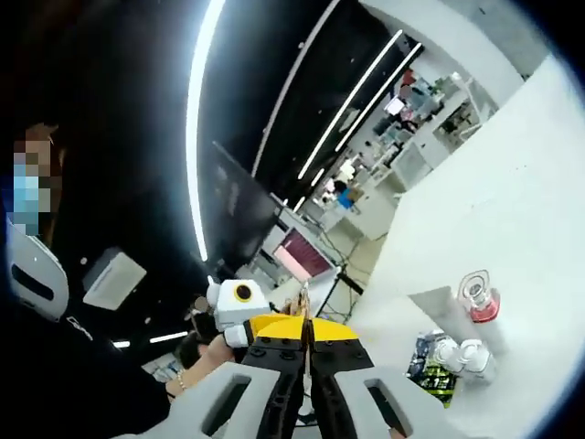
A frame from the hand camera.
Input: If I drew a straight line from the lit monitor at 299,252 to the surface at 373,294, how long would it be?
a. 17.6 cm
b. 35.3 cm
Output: b. 35.3 cm
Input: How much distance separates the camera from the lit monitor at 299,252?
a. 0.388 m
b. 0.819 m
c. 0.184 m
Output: b. 0.819 m
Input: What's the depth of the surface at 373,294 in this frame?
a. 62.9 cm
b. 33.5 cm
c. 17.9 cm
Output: a. 62.9 cm
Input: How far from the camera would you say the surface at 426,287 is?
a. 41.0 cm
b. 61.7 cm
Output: a. 41.0 cm
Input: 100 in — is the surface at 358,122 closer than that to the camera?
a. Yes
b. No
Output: b. No
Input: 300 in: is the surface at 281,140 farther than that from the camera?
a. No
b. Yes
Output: a. No
